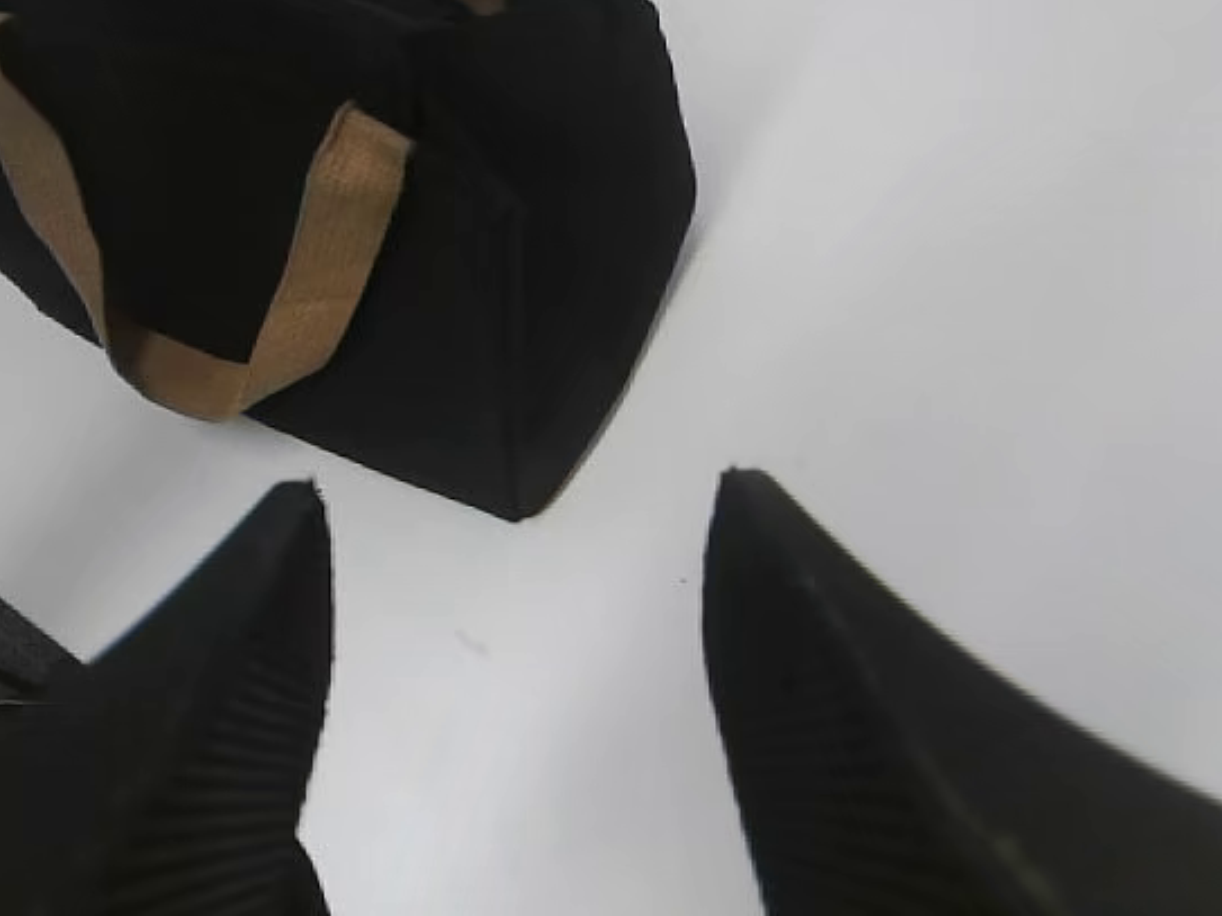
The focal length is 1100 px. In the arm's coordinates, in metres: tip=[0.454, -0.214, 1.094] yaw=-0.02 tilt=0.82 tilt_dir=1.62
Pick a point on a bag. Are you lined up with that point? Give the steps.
Bag: at (304, 174)
Going straight down, the gripper lands at: (574, 726)
Offset right in the image ≈ -0.068 m
Offset up in the image ≈ 0.138 m
Image right, in the arm's axes = (cos(yaw), sin(yaw)) = (cos(-0.02), sin(-0.02)) = (1.000, -0.020)
Image up, in the arm's axes = (-sin(yaw), cos(yaw)) = (0.020, 1.000)
Move = offset right × image right + offset up × image up = -0.068 × (1.000, -0.020) + 0.138 × (0.020, 1.000) = (-0.065, 0.139) m
New position = tip + move = (0.454, -0.214) + (-0.065, 0.139) = (0.389, -0.075) m
Distance to move = √((-0.065)² + 0.139²) = 0.153 m
Lined up (within 0.02 m)? 0.153 ≥ 0.02, so no
